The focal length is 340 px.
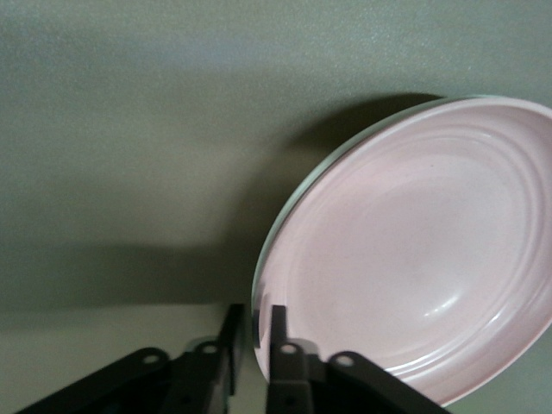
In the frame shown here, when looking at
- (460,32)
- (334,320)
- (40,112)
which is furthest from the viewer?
(334,320)

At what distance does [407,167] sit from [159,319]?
14.9 cm

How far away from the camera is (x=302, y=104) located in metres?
0.149

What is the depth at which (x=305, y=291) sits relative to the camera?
0.171 metres

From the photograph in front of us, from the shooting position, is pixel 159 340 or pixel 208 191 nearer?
pixel 208 191

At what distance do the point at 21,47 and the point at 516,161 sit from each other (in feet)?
0.707

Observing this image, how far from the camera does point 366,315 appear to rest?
18.8cm

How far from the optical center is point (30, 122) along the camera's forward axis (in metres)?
0.130

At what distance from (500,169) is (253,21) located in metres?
0.136

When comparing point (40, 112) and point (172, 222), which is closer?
point (40, 112)

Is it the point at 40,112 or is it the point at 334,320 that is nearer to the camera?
the point at 40,112

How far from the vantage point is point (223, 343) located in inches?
4.85

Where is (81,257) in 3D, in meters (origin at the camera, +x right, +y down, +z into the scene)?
(-0.093, 0.022, 0.157)

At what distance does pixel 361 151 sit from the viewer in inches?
5.32

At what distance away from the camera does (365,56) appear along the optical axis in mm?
145

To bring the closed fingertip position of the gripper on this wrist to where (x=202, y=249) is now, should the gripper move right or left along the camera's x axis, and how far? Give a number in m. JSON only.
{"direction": "left", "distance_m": 0.028}

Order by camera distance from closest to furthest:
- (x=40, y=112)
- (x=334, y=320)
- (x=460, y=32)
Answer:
(x=40, y=112) < (x=460, y=32) < (x=334, y=320)

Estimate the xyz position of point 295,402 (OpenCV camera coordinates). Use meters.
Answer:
(0.004, 0.049, 0.085)

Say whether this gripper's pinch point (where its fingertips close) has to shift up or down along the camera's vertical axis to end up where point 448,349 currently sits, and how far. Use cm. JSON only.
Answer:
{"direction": "down", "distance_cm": 2.5}

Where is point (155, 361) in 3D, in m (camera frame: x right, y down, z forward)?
(-0.040, 0.050, 0.109)

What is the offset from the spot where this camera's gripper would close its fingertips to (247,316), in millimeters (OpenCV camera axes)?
(-7, -3, 23)

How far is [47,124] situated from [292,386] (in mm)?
133

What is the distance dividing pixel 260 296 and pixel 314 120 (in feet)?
0.272

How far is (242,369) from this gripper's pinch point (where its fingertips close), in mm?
50

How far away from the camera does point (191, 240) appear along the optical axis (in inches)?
6.48

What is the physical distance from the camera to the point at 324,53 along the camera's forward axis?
0.142 metres

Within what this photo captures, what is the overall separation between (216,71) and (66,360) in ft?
0.556
